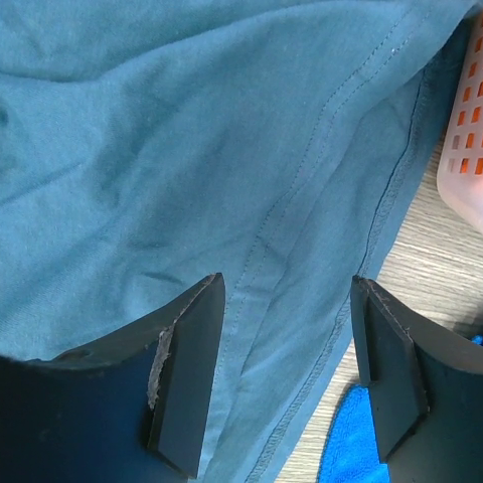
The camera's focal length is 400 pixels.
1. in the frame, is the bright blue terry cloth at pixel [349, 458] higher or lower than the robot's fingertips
lower
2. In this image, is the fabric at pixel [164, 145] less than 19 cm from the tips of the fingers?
yep
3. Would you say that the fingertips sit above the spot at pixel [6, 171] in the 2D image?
nope
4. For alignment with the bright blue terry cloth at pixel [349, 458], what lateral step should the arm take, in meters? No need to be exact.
right: 0.03
